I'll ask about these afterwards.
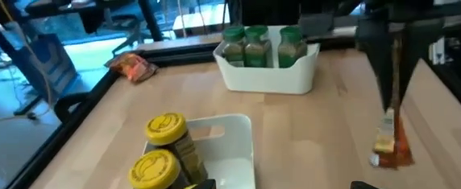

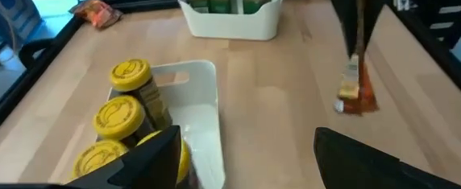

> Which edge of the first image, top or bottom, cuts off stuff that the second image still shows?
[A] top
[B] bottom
[B] bottom
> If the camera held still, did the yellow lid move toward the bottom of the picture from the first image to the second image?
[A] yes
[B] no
[B] no
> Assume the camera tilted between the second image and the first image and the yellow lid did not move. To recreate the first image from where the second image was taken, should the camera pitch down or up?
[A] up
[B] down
[A] up
